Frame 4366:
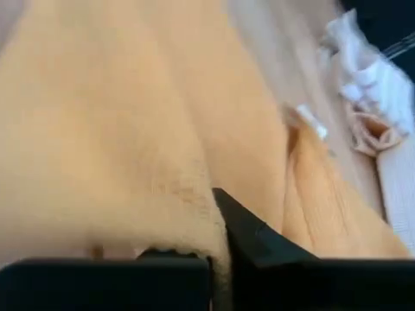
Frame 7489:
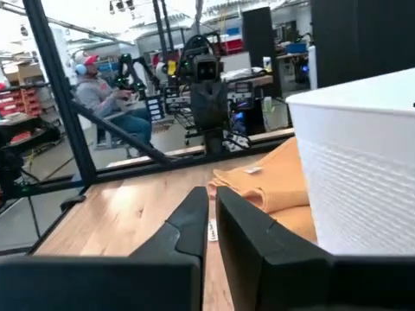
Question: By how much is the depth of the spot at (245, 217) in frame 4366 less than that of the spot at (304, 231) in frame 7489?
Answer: 0.261 meters.

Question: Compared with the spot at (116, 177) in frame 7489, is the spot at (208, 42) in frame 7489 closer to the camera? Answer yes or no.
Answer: Yes.

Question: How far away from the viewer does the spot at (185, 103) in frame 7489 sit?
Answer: 0.607 meters.

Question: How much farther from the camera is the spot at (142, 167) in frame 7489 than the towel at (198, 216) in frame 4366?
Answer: 0.721 meters.

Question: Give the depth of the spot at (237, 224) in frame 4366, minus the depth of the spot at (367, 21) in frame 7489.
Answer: -2.124 meters.

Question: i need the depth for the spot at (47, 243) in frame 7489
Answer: 0.505 meters.

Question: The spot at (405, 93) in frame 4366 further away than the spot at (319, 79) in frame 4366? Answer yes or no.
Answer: Yes.

